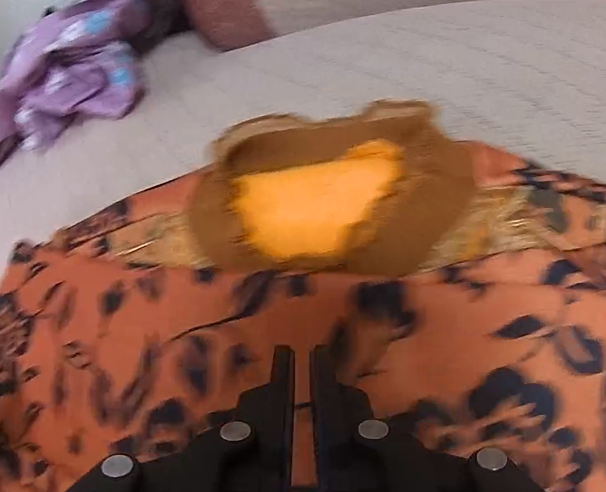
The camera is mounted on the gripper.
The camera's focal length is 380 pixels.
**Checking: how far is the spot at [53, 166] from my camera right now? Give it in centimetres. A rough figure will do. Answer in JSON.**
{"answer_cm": 35}

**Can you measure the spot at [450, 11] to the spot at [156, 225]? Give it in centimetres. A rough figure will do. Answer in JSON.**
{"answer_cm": 30}

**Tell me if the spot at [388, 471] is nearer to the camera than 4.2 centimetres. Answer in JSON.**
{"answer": false}

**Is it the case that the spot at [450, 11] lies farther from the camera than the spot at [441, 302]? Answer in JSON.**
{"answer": true}

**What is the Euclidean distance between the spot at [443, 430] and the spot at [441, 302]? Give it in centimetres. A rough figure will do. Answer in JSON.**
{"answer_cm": 5}

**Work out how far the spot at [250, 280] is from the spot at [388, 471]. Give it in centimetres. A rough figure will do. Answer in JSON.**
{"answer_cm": 12}

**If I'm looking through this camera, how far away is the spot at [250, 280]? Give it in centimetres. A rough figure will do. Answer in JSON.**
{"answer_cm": 17}

